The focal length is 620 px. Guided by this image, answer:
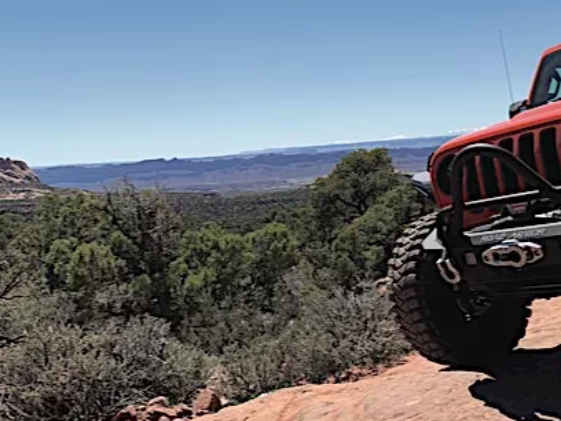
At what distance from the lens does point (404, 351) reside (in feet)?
23.1

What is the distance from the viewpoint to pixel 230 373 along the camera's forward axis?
27.1 feet

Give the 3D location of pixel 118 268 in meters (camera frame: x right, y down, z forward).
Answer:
(-3.95, 1.42, 15.92)

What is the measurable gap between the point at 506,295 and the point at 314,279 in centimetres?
1411

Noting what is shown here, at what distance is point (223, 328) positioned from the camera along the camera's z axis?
1500cm

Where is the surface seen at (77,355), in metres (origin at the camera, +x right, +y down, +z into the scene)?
(-2.18, 1.56, 7.12)

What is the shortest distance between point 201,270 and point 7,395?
9502 millimetres

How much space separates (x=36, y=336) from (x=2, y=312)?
539 cm

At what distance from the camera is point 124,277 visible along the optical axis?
52.9 ft

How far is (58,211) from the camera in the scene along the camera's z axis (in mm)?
19835

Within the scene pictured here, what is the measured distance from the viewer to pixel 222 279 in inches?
673

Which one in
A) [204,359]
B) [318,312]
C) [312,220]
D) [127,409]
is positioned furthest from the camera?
[312,220]

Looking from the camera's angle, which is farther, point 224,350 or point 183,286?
point 183,286

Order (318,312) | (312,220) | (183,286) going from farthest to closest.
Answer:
(312,220)
(183,286)
(318,312)

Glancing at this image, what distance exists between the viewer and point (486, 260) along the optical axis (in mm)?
3466

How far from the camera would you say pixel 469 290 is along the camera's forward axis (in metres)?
4.09

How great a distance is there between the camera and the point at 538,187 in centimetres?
312

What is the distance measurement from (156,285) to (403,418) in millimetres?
13146

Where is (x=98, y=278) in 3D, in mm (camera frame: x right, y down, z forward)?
(-4267, 1584, 15318)

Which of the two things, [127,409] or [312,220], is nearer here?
[127,409]

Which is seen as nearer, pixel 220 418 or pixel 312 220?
pixel 220 418

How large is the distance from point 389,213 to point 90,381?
37.6 feet

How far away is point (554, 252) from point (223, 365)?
7.91 metres
